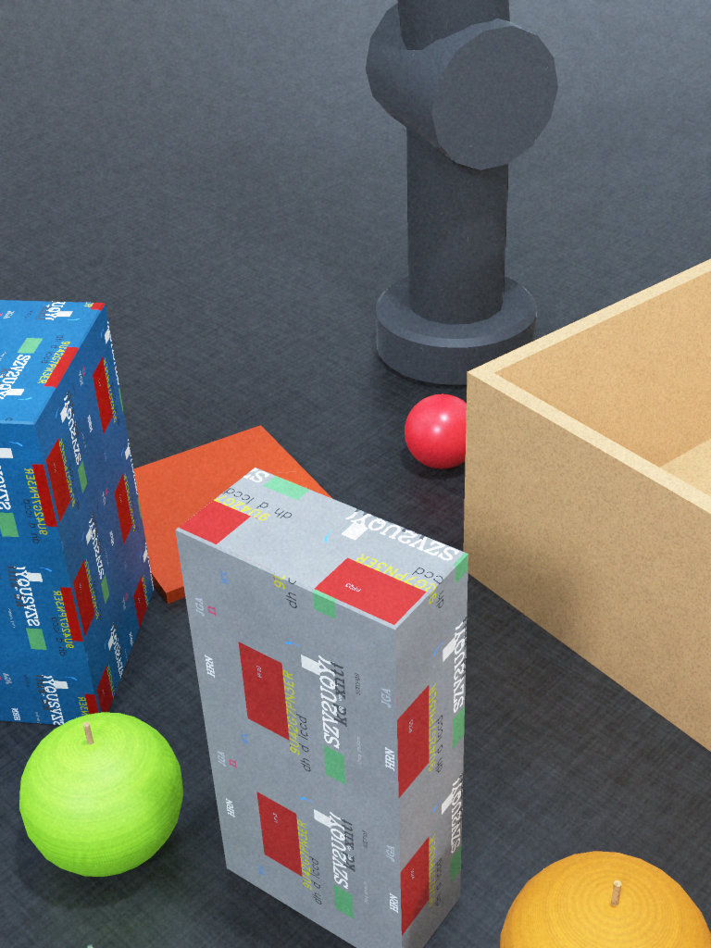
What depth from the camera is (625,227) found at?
975 mm

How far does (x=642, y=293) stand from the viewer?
63.6 centimetres

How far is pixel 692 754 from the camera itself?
1.791ft

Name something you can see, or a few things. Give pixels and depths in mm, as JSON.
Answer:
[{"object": "box", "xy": [331, 704], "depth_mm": 401}]

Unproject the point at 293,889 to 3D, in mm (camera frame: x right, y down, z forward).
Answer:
(-24, 159, 480)

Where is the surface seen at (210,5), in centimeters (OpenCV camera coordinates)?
(-17.5, -56.7, 151.4)

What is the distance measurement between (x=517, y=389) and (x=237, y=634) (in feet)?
0.695

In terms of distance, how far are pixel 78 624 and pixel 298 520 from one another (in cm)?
17.0

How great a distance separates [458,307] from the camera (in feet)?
2.568

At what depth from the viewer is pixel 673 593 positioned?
0.526 metres

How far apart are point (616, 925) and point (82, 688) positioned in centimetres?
26.0

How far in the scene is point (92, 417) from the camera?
21.17 inches

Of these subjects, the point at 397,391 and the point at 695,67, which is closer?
the point at 397,391

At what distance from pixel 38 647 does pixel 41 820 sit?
9.0cm

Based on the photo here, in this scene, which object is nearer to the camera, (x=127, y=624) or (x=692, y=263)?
(x=127, y=624)

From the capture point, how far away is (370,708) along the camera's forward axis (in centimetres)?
38.9

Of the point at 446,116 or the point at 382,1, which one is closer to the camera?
the point at 446,116

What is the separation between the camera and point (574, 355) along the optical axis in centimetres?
61.3
